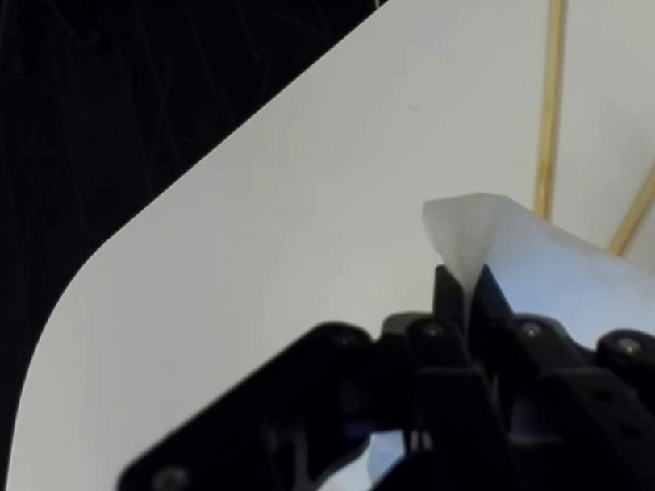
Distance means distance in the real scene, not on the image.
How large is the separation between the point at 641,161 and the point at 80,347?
34.8 centimetres

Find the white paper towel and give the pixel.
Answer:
[553,270]

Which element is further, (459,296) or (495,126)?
(495,126)

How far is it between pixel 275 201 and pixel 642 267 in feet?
0.608

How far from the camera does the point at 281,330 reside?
310 mm

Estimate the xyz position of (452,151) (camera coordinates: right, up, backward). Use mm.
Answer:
(59, 44, -275)

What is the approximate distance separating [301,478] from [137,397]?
11.18 inches

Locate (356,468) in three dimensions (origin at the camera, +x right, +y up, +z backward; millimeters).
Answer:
(6, -45, -119)

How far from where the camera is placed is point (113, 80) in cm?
181.3

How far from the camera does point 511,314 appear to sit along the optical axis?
0.135 m

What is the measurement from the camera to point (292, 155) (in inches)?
12.86

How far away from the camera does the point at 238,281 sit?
0.333 meters

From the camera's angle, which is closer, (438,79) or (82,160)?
(438,79)

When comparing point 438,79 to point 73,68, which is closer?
point 438,79

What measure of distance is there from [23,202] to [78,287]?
1813mm

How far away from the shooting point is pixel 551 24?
25.9 cm

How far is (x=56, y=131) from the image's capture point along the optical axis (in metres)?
1.952

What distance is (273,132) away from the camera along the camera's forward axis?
337 millimetres
